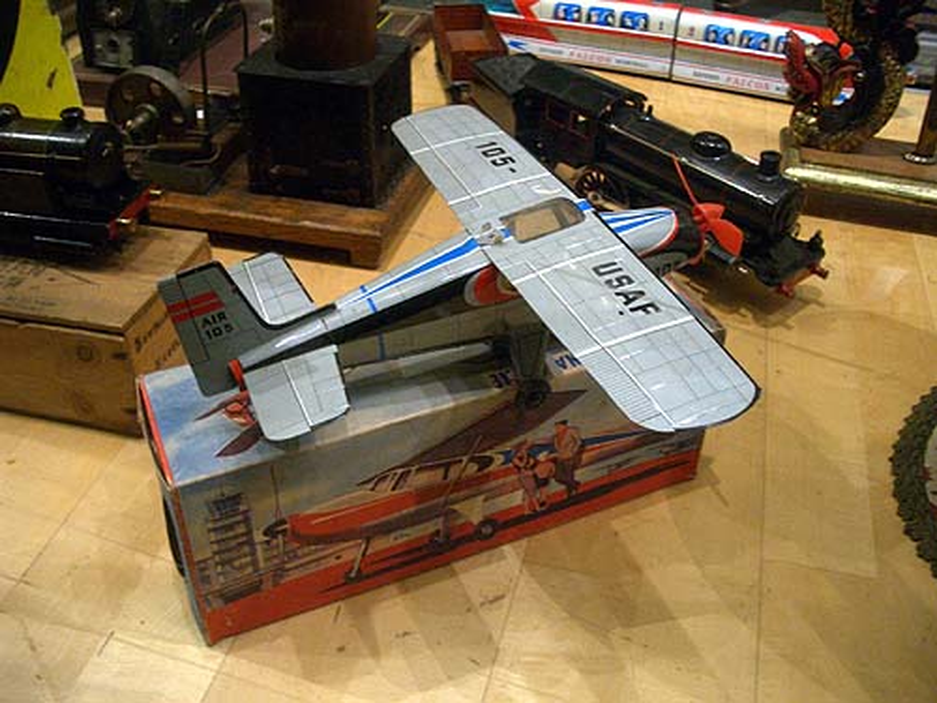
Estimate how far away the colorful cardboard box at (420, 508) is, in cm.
61.0
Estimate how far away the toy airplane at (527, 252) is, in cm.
53.7
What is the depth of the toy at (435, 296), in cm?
53.7
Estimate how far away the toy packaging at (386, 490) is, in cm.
61.0
